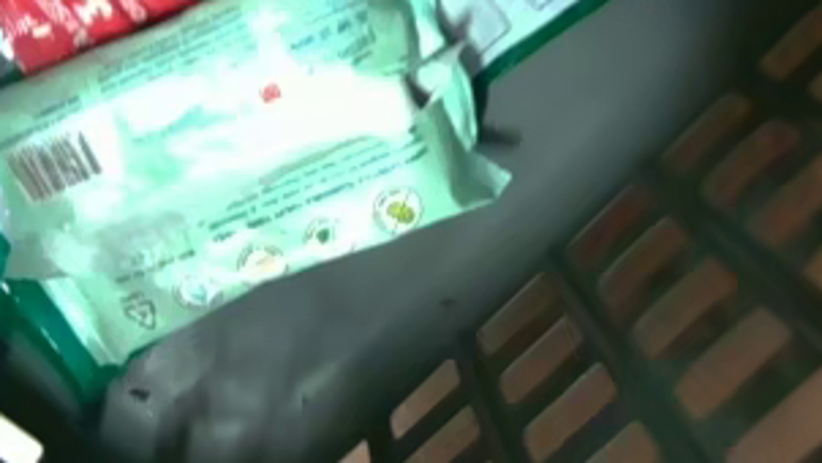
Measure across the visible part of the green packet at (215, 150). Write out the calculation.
True size ≈ 12.5 cm
Edge pixels: (12, 238), (451, 48)
Apparent size = √((451 - 12)² + (238 - 48)²) = 478 px
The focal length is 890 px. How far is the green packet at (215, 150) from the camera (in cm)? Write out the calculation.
Distance = focal length × true size / apparent size = 890 × 12.5 / 478 = 23.3 cm
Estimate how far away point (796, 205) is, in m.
0.20
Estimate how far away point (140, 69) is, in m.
0.22
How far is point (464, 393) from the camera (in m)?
0.24
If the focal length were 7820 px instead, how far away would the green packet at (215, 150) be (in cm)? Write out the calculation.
Distance = focal length × true size / apparent size = 7820 × 12.5 / 478 = 204.5 cm
